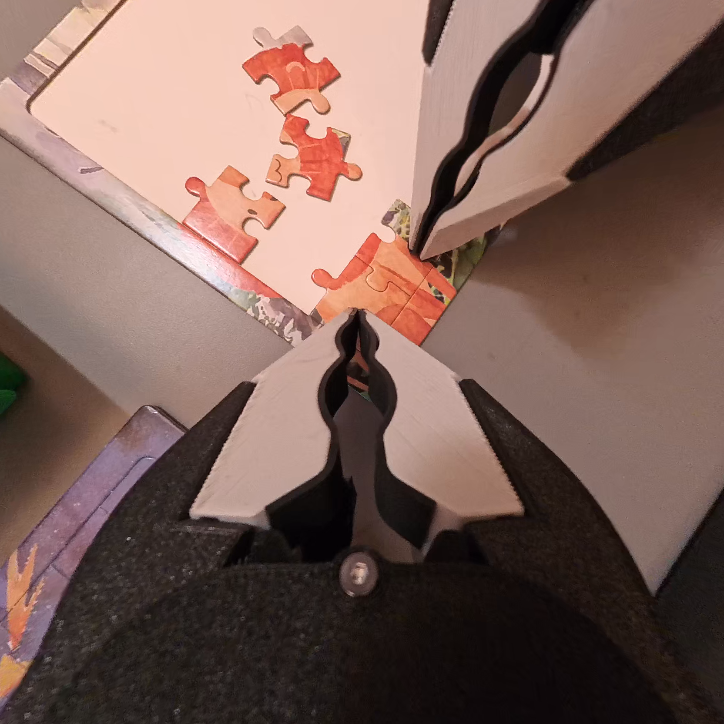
Question: Depth of point (x=260, y=173) from the viewer?
a: 22.8 in b: 11.9 in c: 6.2 in
Answer: c

Question: Depth of point (x=68, y=437) from the viewer?
a: 43.4 in b: 5.8 in c: 11.4 in d: 22.2 in
Answer: b

Question: Depth of point (x=599, y=692) from the viewer?
a: 1.0 in b: 1.7 in c: 0.6 in d: 0.4 in
Answer: b

